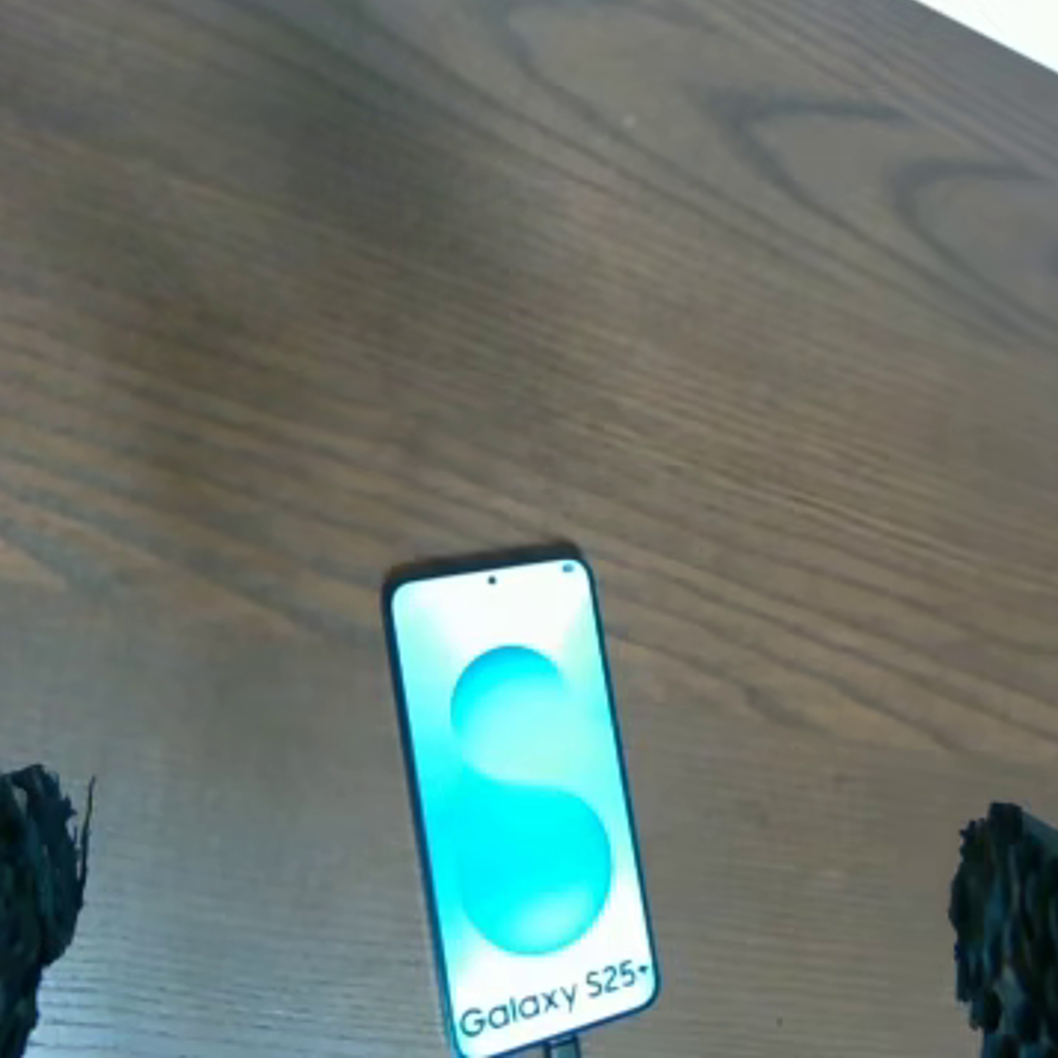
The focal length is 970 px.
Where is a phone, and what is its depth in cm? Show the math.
Position in the image: (493, 617)
Endpoints: (417, 815), (627, 783)
Size in pixels = sqrt((627 - 417)^2 + (815 - 783)^2) = 212 px
Actual size: about 7.4 cm
Depth = focal length * actual size / size in pixels = 970 * 7.4 / 212 = 33.9 cm
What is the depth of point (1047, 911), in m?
0.085
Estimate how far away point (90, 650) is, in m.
0.289
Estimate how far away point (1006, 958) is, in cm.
9.2
